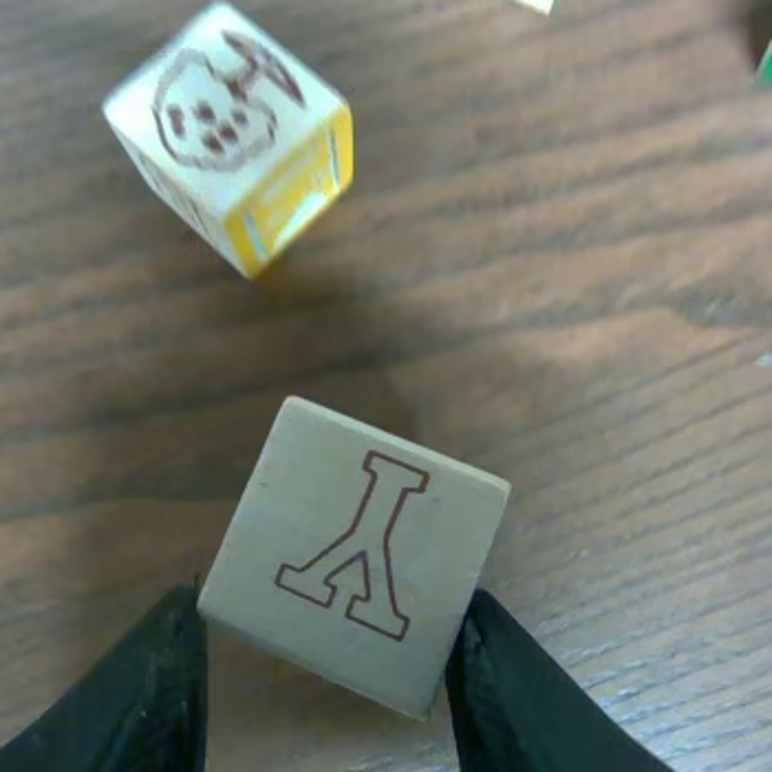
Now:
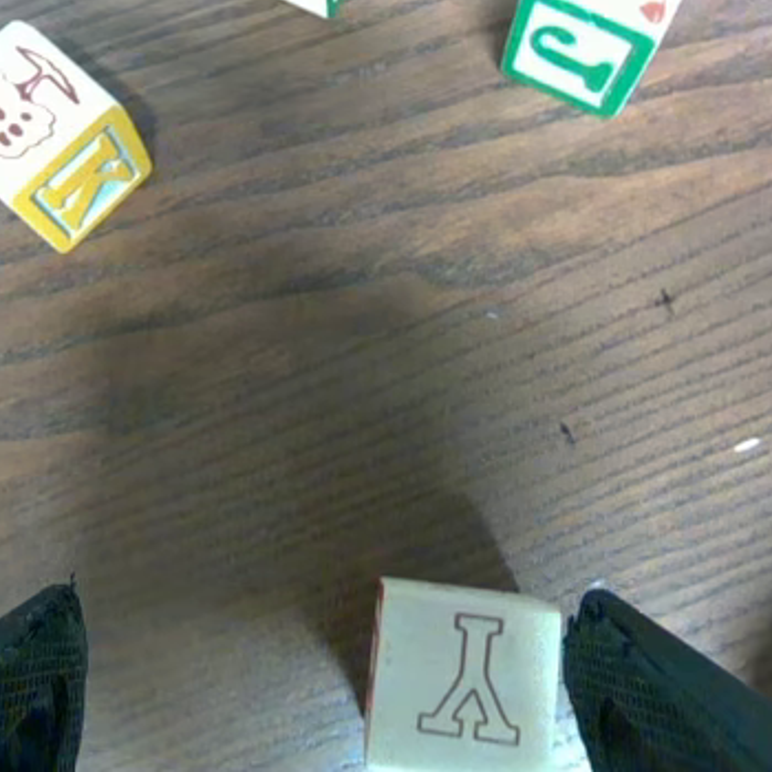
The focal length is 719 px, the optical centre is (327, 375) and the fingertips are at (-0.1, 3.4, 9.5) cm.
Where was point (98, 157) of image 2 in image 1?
[310, 166]
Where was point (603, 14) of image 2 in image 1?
out of view
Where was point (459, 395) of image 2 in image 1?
[731, 456]
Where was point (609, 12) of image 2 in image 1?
out of view
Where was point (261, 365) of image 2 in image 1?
[490, 416]
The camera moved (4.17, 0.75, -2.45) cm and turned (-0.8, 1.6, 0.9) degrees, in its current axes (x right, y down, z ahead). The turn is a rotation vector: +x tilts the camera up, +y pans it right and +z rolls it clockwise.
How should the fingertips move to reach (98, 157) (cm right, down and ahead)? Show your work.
Same point in image 1: (310, 166)
Lens distortion: small
With the camera's turn undone = (310, 166) rotated by (0.8, -1.6, -0.9) degrees = (286, 155)
Disparity in x = 286 - 98 = 188 px
Pixels from centre = 286 - 327 = -41 px
Depth = (focal length * move right - pixels from centre * move ahead) / disparity = (719 * 4.17 - (-41) * (-2.45)) / 188 = (2998.23 - 100.45) / 188 = 2897.78 / 188 = 15.4 cm
Right of the camera = (x - centre x) * depth / focal length = (98 - 327) * 15.4 / 719 = -4.9 cm
Down from the camera = (y - centre y) * depth / focal length = (157 - 375) * 15.4 / 719 = -4.7 cm
From the fingertips = (right, down, depth) - fingertips = (-4.9, -4.7, 15.4) - (-0.1, 3.4, 9.5) = (-4.8, -8.1, 5.9) cm
Between the fingers? no
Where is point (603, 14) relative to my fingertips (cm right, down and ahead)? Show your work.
Same point in image 1: out of view, so can't triangulate
Depth by eye: about 14.1 cm
Right of the camera = (x - centre x) * depth / focal length = (603 - 327) * 14.1 / 719 = 5.4 cm
Down from the camera = (y - centre y) * depth / focal length = (14 - 375) * 14.1 / 719 = -7.1 cm
From the fingertips = (right, down, depth) - fingertips = (5.4, -7.1, 14.1) - (-0.1, 3.4, 9.5) = (5.5, -10.5, 4.6) cm
Between the fingers? no
